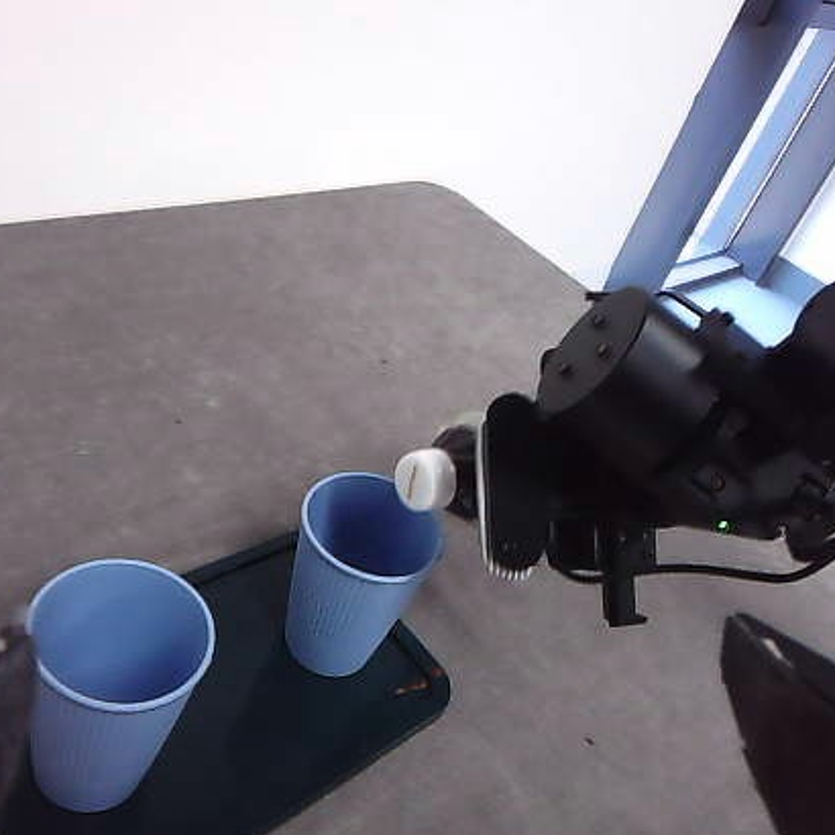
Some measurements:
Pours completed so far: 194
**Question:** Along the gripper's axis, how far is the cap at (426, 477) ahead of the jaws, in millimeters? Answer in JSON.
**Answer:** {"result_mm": 300}

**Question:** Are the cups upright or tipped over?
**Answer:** Both upright

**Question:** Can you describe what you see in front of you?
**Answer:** Two blue ribbed cups stand on a dark tray on a grey tabletop. A black robot arm reaches in from the right, with a white, round-ended object at its gripper near one of the cups. Behind the table are a pale wall and a blue-framed window.

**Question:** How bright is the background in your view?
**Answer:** The wall behind the table is very bright and looks washed out.

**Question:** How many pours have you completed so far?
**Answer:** 194 pours

